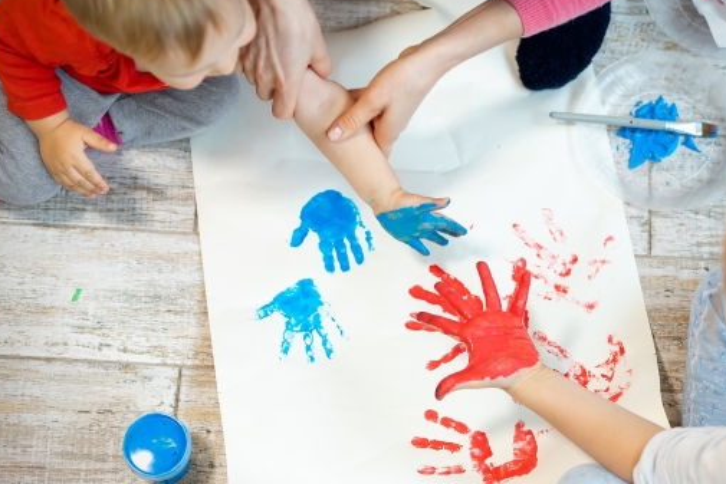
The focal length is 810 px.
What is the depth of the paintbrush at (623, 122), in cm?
109.9
